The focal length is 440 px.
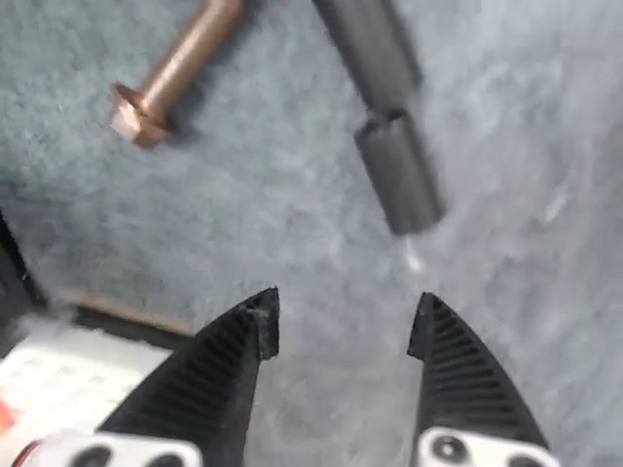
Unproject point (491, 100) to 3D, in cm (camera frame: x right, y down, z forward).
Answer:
(5.4, -4.2, 14.0)

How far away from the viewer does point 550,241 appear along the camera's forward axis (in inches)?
6.13

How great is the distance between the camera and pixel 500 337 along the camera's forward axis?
0.557 feet

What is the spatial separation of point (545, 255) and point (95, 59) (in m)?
0.164

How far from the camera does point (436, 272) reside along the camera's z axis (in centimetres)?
16.0

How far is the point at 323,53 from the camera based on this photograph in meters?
0.136

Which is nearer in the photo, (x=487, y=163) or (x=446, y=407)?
(x=446, y=407)

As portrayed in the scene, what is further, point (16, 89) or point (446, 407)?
point (16, 89)

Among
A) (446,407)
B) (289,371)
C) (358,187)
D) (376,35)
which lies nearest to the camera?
(446,407)

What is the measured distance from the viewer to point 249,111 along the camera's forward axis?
143mm

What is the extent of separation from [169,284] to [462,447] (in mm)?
123

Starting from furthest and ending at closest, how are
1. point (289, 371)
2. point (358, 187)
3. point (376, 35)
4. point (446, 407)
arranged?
1. point (289, 371)
2. point (358, 187)
3. point (376, 35)
4. point (446, 407)

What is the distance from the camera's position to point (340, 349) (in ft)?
0.572

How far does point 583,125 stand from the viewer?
0.142m

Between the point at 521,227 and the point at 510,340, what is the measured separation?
4.6cm

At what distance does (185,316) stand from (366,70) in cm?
11.4

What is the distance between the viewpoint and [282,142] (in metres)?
0.146

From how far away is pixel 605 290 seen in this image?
163mm

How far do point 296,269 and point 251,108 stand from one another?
2.32 inches

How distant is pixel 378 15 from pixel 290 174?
0.056 m

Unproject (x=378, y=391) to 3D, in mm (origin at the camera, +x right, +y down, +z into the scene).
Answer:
(24, 65, 180)

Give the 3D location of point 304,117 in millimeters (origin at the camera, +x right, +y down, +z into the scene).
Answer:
(-5, -38, 143)
